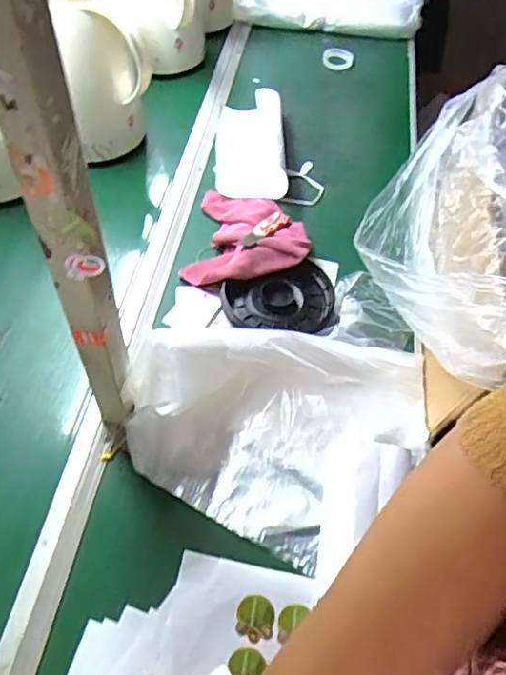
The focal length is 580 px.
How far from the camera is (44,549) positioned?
0.566 meters

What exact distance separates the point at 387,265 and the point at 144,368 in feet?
0.978

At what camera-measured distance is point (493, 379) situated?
1.734 feet

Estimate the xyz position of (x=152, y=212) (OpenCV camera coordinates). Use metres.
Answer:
(-0.178, -0.222, 1.009)

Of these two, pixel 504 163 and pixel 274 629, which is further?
pixel 504 163

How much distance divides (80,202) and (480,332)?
0.381 m

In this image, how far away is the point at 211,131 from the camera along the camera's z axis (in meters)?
0.977

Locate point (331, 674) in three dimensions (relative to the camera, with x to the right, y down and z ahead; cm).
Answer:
(3.9, 16.7, 29.8)

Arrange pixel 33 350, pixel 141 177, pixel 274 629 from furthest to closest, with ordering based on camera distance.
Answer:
pixel 141 177, pixel 33 350, pixel 274 629

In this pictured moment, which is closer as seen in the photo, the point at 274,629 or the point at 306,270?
the point at 274,629

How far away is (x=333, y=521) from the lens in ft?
1.948

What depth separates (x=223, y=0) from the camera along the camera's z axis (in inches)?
43.50

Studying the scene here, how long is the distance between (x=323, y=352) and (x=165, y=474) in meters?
0.217

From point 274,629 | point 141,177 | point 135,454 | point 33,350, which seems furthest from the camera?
point 141,177

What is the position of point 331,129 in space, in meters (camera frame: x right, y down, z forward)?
(0.132, -0.351, 0.955)

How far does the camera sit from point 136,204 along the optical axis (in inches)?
38.57

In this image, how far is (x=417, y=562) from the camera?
1.015ft

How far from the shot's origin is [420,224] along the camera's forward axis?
797 mm

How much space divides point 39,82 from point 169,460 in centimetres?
41.0

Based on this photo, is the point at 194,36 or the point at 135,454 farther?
the point at 194,36

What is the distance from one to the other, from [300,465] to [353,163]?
0.542m

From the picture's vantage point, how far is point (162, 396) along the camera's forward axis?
588mm

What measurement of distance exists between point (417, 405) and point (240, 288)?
0.261 meters
